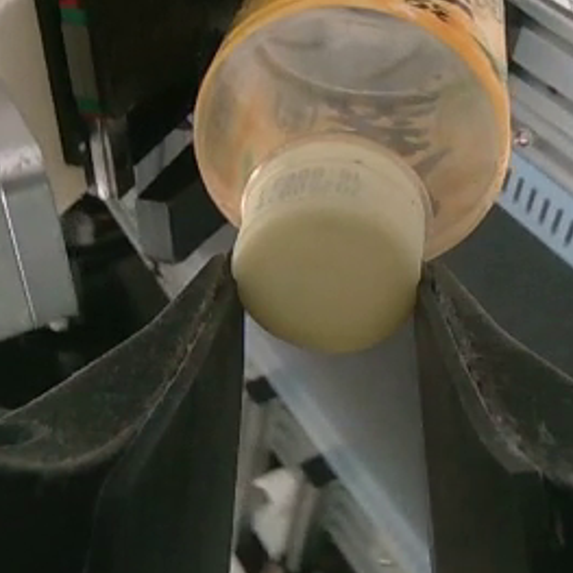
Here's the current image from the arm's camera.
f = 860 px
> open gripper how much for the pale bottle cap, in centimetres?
3.0 centimetres
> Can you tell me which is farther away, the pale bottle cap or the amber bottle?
the amber bottle
